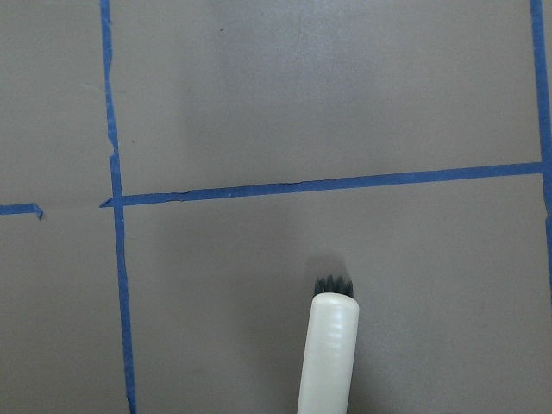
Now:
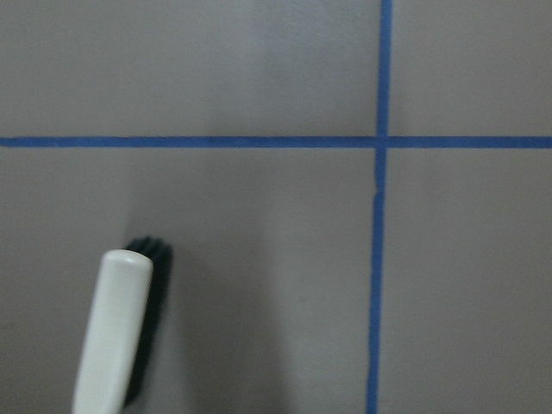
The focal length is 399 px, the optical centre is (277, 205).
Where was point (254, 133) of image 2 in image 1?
[421, 168]
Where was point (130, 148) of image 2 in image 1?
[301, 193]
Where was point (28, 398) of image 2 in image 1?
out of view
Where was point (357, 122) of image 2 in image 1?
[522, 150]
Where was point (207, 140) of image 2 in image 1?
[375, 179]
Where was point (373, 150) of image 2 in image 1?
[540, 175]
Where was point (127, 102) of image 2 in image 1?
[294, 149]
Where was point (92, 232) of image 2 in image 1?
[270, 275]
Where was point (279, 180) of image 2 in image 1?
[449, 211]
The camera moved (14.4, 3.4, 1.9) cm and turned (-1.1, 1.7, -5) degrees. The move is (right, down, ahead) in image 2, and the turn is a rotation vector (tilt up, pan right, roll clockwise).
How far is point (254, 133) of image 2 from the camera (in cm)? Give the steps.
Match in image 1: (421, 168)
Lens distortion: small
Without the rotation = (421, 168) rotated by (1.1, -1.7, 5) degrees = (411, 173)
Shift in x = 411 - 254 = 157 px
Pixels from centre = 411 - 277 = 134 px
Depth = (focal length × move right - pixels from centre × move ahead) / shift = (399 × 14.4 - 134 × 1.9) / 157 = (5745.6 - 254.6) / 157 = 5491 / 157 = 35.0 cm
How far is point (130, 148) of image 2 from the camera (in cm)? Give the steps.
Match in image 1: (301, 193)
Lens distortion: small
Without the rotation = (301, 193) rotated by (1.1, -1.7, 5) degrees = (290, 187)
Shift in x = 290 - 130 = 160 px
Pixels from centre = 290 - 277 = 13 px
Depth = (focal length × move right - pixels from centre × move ahead) / shift = (399 × 14.4 - 13 × 1.9) / 160 = (5745.6 - 24.7) / 160 = 5720.9 / 160 = 35.8 cm
